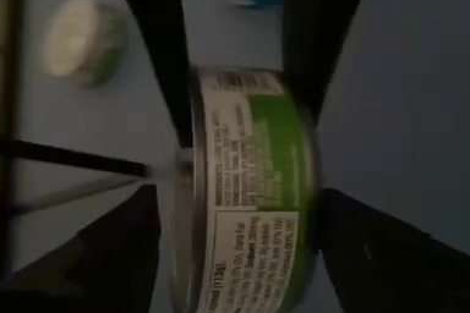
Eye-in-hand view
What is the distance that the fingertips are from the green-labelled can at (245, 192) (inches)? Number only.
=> 0.5
